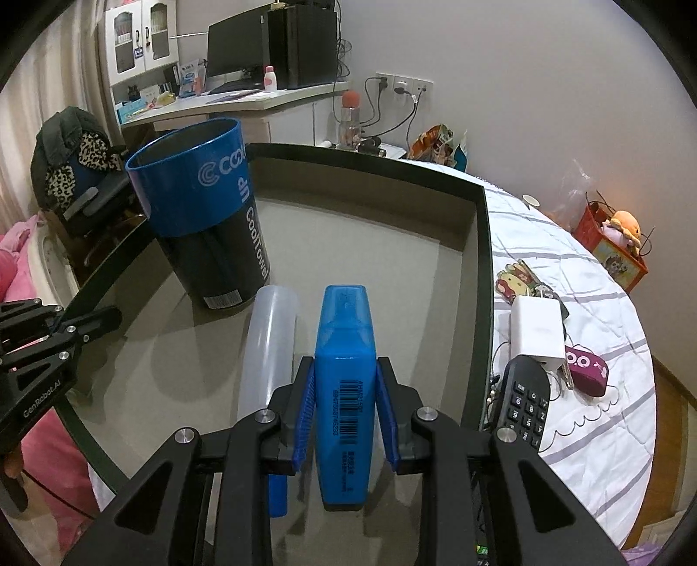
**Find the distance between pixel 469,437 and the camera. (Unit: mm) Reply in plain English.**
Looks like 68 millimetres.

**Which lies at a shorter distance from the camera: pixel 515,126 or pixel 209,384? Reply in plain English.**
Pixel 209,384, I think.

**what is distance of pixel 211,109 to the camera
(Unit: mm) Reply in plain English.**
It's roughly 717 millimetres from the lens.

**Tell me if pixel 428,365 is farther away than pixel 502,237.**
no

